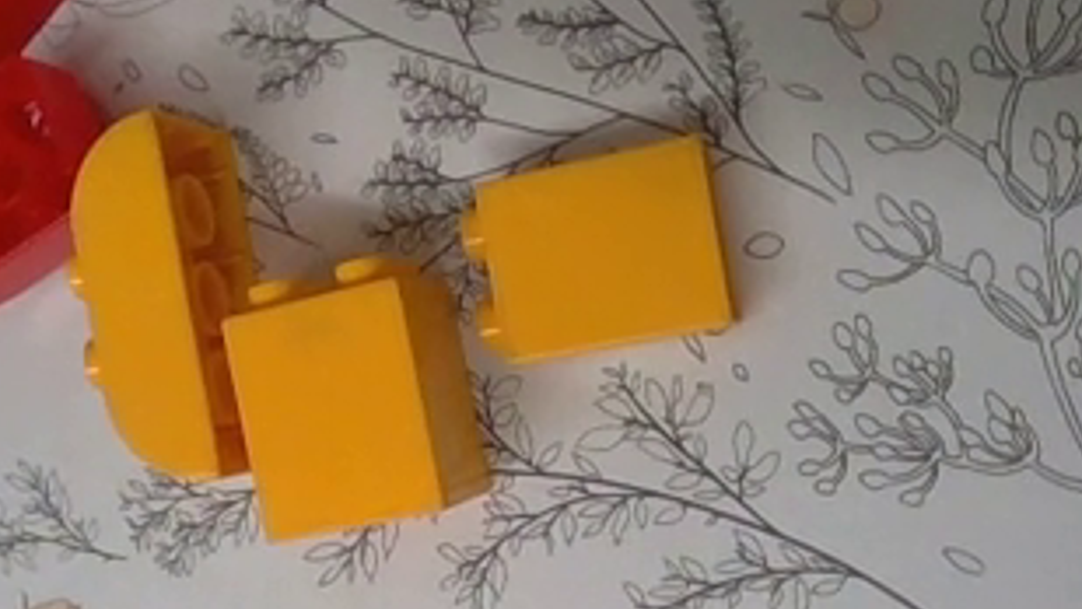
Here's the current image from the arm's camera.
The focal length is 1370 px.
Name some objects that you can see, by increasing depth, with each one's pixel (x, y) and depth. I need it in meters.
yellow toy block: [355, 397], 0.221 m
yellow toy block: [614, 250], 0.224 m
yellow toy block: [162, 253], 0.230 m

